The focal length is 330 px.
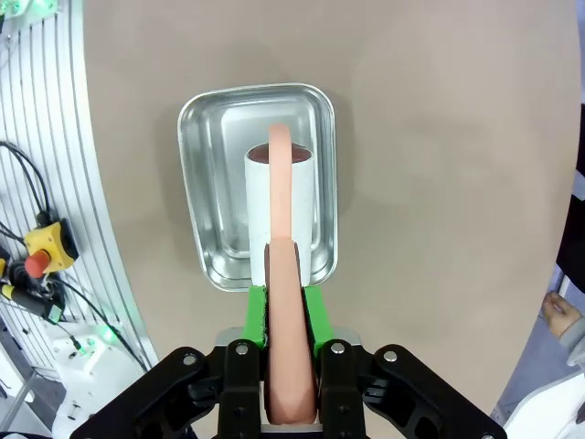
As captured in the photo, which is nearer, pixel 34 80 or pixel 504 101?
pixel 504 101

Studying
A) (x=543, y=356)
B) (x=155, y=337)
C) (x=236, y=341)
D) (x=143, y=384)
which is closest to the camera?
(x=143, y=384)

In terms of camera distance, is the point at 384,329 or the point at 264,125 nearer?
the point at 264,125

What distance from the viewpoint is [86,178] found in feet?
1.532

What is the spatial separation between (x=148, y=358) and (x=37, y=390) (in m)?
0.506

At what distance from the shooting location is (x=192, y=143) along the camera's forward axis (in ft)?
0.921

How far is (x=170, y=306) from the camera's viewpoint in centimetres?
38.7

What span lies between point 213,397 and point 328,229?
0.215 metres

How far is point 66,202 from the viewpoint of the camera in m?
0.482

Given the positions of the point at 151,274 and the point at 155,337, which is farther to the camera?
the point at 155,337

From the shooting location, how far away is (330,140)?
26.4cm

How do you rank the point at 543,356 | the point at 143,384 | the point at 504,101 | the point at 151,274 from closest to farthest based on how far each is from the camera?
the point at 143,384 < the point at 504,101 < the point at 151,274 < the point at 543,356

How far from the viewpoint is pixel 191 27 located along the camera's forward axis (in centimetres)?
26.8

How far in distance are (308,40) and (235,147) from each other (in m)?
0.126

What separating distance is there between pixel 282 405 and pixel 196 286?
0.299 meters

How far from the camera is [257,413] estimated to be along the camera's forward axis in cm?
8.1

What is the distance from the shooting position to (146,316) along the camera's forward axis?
394 millimetres

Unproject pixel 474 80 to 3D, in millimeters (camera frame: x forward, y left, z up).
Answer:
(291, -192, 154)

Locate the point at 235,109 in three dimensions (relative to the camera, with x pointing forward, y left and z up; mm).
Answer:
(300, 55, 111)

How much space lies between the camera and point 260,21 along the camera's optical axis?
0.884ft

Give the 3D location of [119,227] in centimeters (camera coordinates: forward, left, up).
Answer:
(34.5, 20.0, -0.2)

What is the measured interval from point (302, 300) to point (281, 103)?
213 mm

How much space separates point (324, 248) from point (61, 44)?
50.8cm
